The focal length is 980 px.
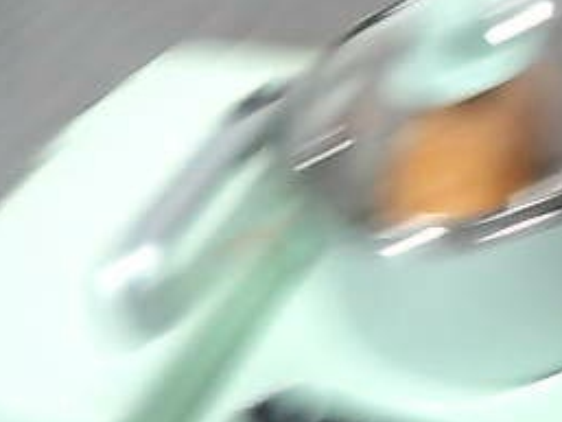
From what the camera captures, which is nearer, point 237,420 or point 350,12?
point 237,420

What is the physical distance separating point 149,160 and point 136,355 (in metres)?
0.136

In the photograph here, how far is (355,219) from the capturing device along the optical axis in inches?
14.23

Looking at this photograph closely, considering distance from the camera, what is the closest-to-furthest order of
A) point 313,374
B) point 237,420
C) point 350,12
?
point 237,420
point 313,374
point 350,12

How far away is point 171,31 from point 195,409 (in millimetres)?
454

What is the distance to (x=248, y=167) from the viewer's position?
0.465 metres

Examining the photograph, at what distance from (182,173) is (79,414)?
0.114 meters

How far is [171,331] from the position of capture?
42.6cm

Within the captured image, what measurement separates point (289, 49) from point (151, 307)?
0.372 m

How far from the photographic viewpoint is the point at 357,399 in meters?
0.412

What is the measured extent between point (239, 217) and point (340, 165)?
0.066 metres

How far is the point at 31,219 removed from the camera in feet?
1.717

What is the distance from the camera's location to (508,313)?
365 mm

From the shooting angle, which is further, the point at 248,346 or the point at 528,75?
the point at 248,346

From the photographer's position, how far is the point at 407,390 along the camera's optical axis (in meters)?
0.406

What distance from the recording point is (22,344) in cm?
45.0

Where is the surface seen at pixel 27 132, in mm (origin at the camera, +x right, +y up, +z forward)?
(-188, 57, 767)

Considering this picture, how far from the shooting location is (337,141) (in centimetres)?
42.3

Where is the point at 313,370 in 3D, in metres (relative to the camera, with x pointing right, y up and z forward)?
(0.014, -0.071, 0.431)

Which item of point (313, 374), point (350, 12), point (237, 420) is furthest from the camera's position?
point (350, 12)

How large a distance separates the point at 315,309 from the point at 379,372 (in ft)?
0.179

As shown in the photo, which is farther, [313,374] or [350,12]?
[350,12]

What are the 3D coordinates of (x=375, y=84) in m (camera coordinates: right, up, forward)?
(0.041, 0.054, 0.432)
